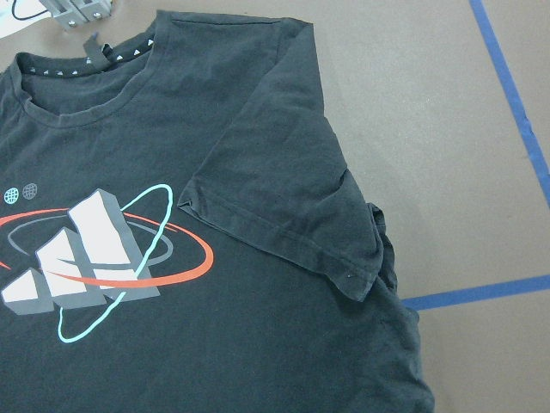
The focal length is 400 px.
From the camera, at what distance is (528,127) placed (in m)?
0.320

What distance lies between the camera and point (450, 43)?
1.179 feet

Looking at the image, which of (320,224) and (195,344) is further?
(195,344)

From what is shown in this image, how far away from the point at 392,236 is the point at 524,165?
0.117m

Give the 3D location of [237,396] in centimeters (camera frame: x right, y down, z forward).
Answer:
(-3.0, 14.7, 30.6)

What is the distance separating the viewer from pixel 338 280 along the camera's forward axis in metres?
0.301

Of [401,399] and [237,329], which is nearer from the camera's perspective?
[401,399]

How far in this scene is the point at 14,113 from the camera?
44.9 centimetres

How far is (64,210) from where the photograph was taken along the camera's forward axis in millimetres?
397

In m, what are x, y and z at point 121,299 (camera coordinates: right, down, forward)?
(-0.138, 0.084, 0.354)

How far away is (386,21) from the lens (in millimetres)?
382

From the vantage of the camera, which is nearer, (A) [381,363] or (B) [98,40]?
(A) [381,363]

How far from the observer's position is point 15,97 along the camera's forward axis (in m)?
0.454

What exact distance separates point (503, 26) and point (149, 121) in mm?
344

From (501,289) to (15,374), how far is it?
0.414m

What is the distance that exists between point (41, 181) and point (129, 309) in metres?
0.175

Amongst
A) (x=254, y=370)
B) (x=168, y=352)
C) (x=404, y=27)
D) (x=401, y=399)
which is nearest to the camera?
(x=401, y=399)

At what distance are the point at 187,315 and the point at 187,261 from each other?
0.046 metres

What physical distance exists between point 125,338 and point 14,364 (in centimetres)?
11.2

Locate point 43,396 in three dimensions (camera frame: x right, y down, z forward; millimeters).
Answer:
(-202, 166, 343)

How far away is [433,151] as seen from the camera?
0.332 metres

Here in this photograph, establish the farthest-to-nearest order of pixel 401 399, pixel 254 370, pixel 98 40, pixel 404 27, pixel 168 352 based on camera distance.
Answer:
pixel 98 40, pixel 404 27, pixel 168 352, pixel 254 370, pixel 401 399

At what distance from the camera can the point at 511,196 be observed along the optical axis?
307 millimetres
